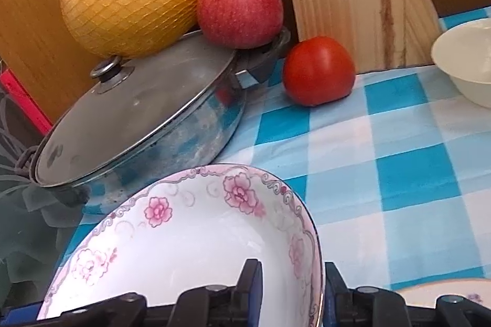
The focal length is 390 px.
Someone behind the camera is looking at the tomato at x=317, y=74. Which way should they turn their head to see the apple, left or right?
left
If the apple were stacked directly on top of the tomato at x=317, y=74, which way would the apple have to shift sideways in the image: right or left?
right
